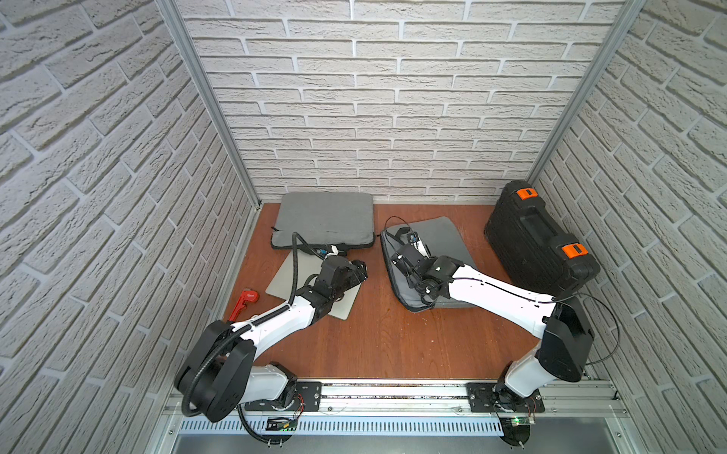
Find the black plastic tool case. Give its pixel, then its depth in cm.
(532, 250), 84.8 cm
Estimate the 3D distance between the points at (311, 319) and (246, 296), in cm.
42.7
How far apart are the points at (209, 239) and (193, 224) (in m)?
0.099
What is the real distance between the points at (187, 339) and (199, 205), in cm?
41.0
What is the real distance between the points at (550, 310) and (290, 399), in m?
0.621
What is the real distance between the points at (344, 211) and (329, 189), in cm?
13.5
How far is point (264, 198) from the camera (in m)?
1.264
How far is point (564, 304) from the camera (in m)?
0.455
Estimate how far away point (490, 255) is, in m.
1.063
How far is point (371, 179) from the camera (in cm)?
117.6
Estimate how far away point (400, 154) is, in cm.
109.1
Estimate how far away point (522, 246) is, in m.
0.867
